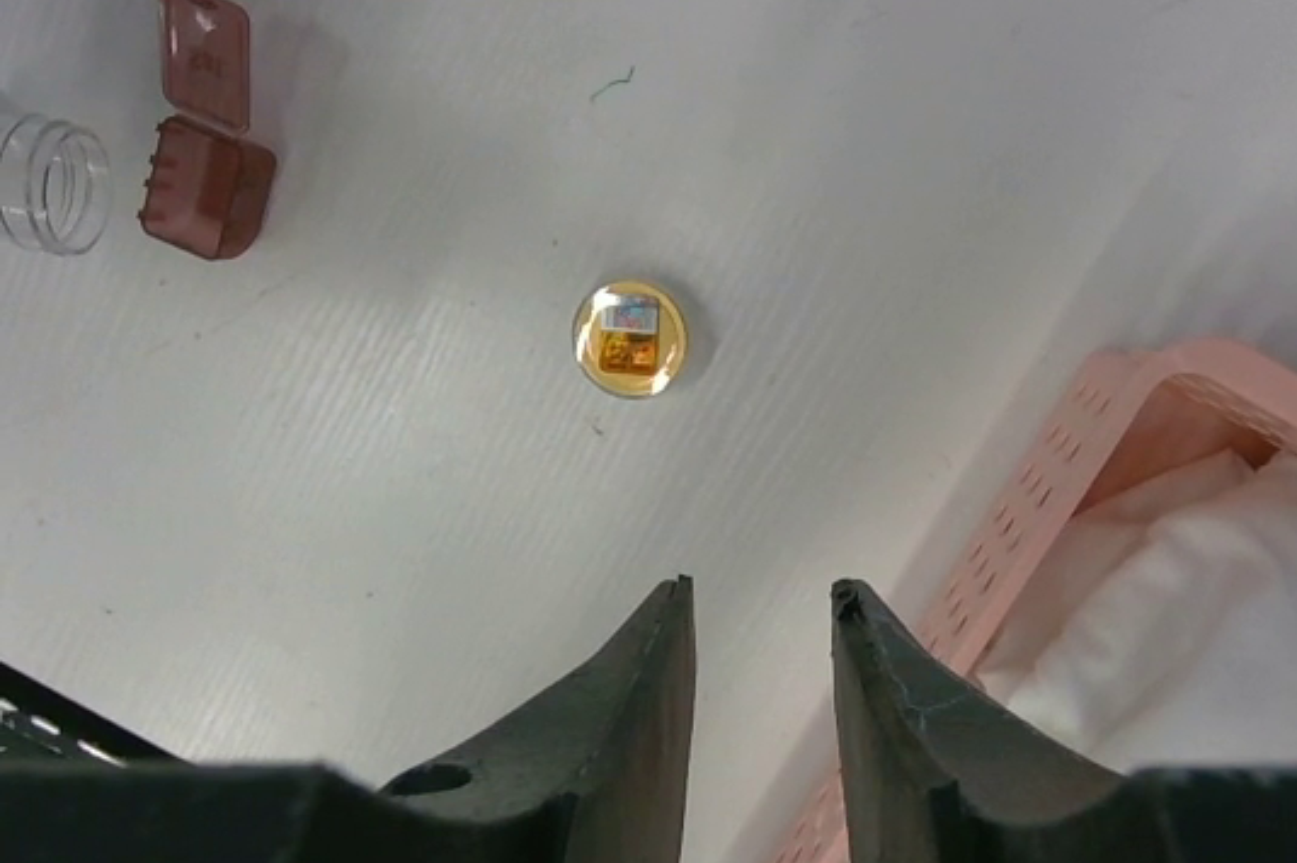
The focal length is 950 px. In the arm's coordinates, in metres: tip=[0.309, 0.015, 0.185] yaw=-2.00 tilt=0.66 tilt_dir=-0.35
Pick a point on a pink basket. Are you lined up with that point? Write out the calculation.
Pink basket: at (1242, 401)
Spot straight below the gripper: (798, 419)
Gap right in the picture ≈ 0.113 m
Gap up in the picture ≈ 0.018 m
Picture right, in the arm's axes = (cos(yaw), sin(yaw)) = (cos(-2.00), sin(-2.00)) = (-0.416, -0.909)
Picture up, in the arm's axes = (-sin(yaw), cos(yaw)) = (0.909, -0.416)
Move = gap right × picture right + gap up × picture up = 0.113 × (-0.416, -0.909) + 0.018 × (0.909, -0.416) = (-0.031, -0.110) m
Goal = tip + move = (0.309, 0.015) + (-0.031, -0.110) = (0.278, -0.095) m
Length of the move = √((-0.031)² + (-0.110)²) = 0.114 m
Lined up (within 0.02 m)? 0.114 ≥ 0.02, so no
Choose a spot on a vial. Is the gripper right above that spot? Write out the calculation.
Vial: at (56, 197)
Spot straight below the gripper: (798, 419)
Gap right in the picture ≈ -0.251 m
Gap up in the picture ≈ 0.073 m
Picture right, in the arm's axes = (cos(yaw), sin(yaw)) = (cos(-2.00), sin(-2.00)) = (-0.416, -0.909)
Picture up, in the arm's axes = (-sin(yaw), cos(yaw)) = (0.909, -0.416)
Move = gap right × picture right + gap up × picture up = -0.251 × (-0.416, -0.909) + 0.073 × (0.909, -0.416) = (0.171, 0.198) m
Goal = tip + move = (0.309, 0.015) + (0.171, 0.198) = (0.480, 0.213) m
Length of the move = √(0.171² + 0.198²) = 0.262 m
Lined up (within 0.02 m)? 0.262 ≥ 0.02, so no
